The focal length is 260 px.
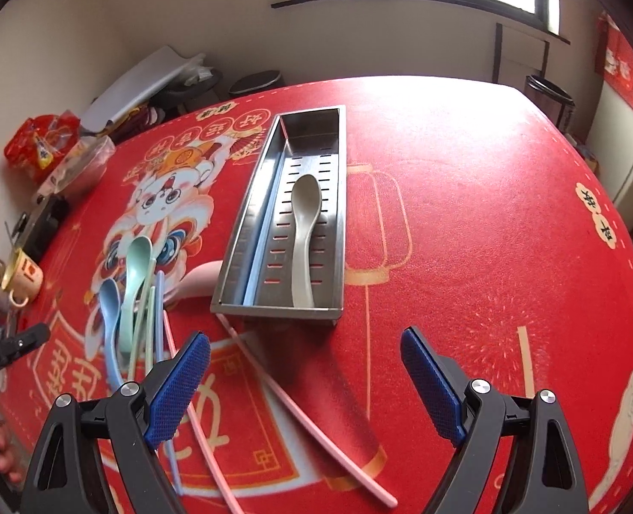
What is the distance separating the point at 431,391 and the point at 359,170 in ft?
0.85

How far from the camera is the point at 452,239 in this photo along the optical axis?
224 millimetres

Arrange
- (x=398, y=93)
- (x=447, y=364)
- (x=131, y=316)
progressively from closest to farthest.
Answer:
1. (x=447, y=364)
2. (x=131, y=316)
3. (x=398, y=93)

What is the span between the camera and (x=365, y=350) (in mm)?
187

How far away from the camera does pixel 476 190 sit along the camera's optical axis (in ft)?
0.82

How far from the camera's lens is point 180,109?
0.91m

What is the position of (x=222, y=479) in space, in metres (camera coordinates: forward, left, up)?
(0.139, 0.069, -0.169)

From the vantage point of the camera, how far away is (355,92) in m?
0.42

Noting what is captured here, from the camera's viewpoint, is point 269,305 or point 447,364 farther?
point 269,305

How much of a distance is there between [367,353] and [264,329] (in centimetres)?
8.4

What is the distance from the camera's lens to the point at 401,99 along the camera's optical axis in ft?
1.25

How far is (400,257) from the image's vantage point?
224 millimetres

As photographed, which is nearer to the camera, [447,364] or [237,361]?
[447,364]

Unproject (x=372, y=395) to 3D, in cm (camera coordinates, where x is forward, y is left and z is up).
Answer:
(16.7, -4.1, -9.8)

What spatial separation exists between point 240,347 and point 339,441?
0.349ft

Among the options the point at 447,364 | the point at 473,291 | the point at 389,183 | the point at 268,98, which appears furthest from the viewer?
the point at 268,98

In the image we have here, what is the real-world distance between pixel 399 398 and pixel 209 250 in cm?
22.9

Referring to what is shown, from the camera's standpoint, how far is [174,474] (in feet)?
0.46

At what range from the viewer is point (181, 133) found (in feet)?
1.52

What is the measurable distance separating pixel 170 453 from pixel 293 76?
134.5 cm

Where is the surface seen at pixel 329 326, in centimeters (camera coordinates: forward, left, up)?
(20.1, -1.0, -5.4)

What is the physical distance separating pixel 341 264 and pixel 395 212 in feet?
0.34
